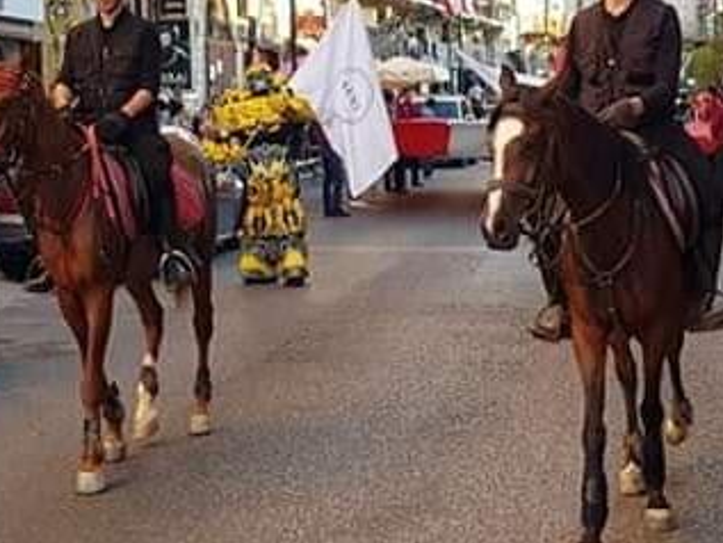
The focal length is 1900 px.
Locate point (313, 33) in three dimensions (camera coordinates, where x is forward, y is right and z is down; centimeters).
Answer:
(5022, -127, -632)

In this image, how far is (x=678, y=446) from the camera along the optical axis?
9527mm

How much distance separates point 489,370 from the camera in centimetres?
1223

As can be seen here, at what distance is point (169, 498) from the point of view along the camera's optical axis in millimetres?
8535

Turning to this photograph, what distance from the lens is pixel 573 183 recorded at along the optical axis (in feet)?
23.9

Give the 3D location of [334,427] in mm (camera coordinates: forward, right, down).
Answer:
(10224, -145, 837)

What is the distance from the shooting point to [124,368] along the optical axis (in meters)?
12.8

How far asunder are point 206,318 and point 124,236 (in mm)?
1560

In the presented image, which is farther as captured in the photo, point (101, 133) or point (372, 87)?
point (372, 87)

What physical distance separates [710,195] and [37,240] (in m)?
3.23

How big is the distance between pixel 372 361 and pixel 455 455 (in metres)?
3.32

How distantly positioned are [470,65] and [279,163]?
62296mm

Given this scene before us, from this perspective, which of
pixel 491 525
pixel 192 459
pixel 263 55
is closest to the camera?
pixel 491 525

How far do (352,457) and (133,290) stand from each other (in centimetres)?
149

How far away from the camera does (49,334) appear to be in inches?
597

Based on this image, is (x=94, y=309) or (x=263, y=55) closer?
(x=94, y=309)

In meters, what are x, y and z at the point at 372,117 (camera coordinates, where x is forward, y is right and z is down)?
(20.27, 0.12, -1.65)

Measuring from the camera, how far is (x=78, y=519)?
818 centimetres

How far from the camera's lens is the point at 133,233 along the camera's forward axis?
9584 mm

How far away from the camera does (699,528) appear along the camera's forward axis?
7.77 m

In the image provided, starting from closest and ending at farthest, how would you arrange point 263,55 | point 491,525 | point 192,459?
point 491,525 < point 192,459 < point 263,55

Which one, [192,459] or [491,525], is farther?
[192,459]

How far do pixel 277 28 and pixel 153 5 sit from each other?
2377cm
